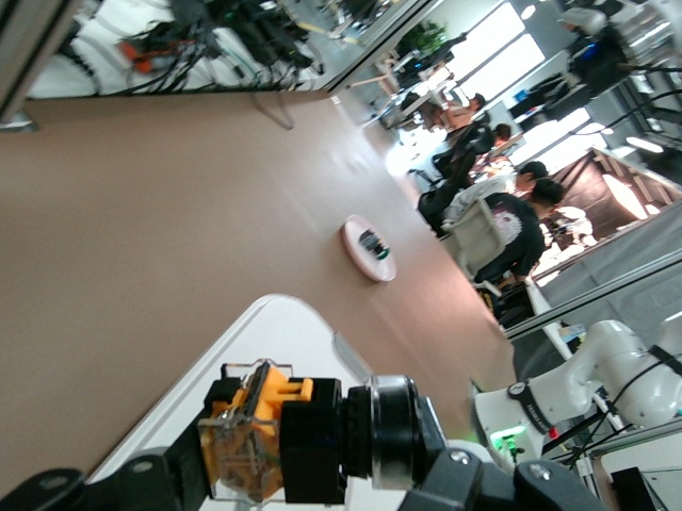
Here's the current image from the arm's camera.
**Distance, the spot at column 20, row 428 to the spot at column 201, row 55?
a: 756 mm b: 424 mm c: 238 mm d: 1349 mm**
a

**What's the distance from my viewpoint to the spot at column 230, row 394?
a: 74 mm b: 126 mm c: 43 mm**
b

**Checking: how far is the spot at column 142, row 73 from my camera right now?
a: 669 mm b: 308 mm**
a

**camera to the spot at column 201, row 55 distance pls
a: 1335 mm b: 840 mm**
b

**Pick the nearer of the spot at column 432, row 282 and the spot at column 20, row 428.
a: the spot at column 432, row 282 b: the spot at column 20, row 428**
b

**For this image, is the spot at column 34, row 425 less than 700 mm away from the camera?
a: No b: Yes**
b

